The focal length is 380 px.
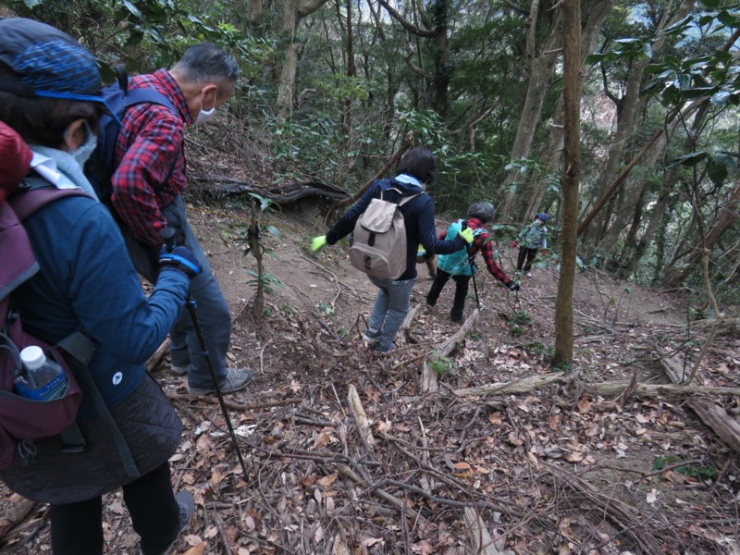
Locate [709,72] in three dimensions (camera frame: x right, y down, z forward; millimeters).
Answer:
(2017, -1219, 2289)

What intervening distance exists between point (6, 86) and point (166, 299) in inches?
28.9

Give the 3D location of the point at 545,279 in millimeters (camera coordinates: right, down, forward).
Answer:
(4457, 59, 9781)

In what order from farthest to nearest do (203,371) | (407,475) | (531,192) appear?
1. (531,192)
2. (203,371)
3. (407,475)

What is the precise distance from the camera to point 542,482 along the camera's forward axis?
7.96ft

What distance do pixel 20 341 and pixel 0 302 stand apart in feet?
0.47

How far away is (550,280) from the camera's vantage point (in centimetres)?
973

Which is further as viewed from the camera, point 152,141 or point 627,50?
point 627,50

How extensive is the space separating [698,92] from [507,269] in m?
8.45

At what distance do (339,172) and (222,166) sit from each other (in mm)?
2773

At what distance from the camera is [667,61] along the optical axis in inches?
89.0

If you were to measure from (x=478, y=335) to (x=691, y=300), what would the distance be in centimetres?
814

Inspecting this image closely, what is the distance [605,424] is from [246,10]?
15602 mm

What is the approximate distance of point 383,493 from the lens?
227cm

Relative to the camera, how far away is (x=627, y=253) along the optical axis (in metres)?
15.1

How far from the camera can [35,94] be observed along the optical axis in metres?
1.07

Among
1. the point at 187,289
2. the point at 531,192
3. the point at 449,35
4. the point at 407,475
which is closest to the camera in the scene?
the point at 187,289

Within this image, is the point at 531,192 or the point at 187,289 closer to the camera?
the point at 187,289

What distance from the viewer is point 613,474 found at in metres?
2.54

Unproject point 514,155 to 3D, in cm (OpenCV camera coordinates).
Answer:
(434, -365, 1155)

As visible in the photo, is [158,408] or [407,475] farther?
[407,475]

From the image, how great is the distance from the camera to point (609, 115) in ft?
65.2

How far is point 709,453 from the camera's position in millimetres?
2629
